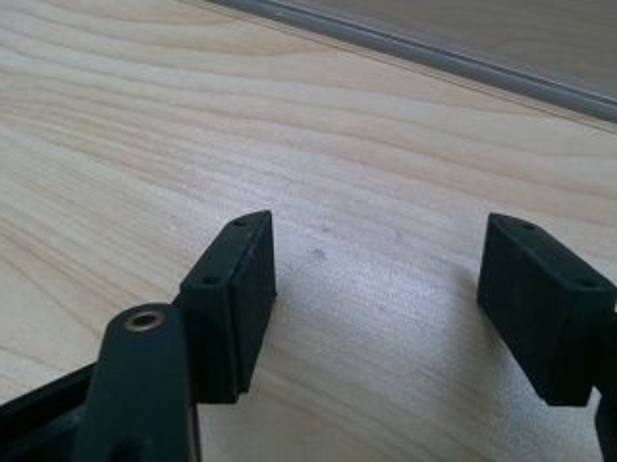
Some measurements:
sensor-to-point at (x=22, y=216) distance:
130 mm
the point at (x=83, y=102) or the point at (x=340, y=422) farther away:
The point at (x=83, y=102)
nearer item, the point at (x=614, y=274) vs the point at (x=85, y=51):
The point at (x=614, y=274)
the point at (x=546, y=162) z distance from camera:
127 mm
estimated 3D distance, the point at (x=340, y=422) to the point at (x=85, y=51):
160 mm
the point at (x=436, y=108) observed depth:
140 mm
